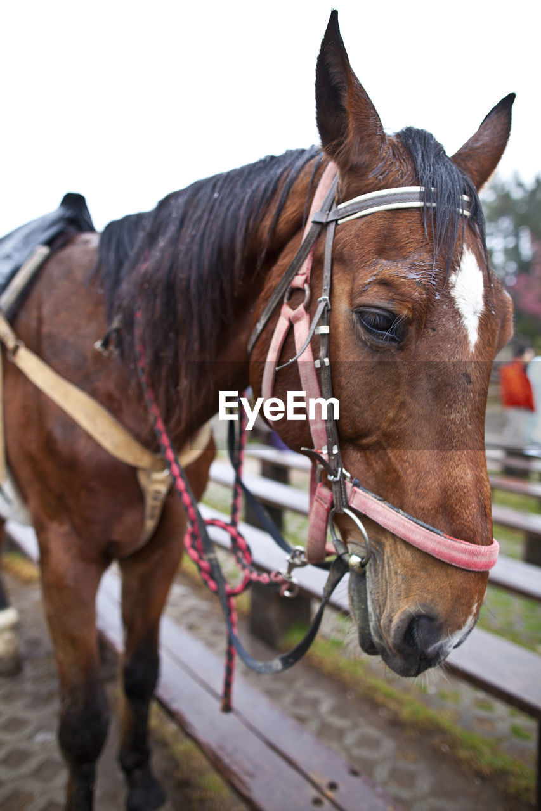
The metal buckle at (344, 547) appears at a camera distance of 66 cm.
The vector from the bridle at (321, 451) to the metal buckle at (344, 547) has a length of 11 cm.
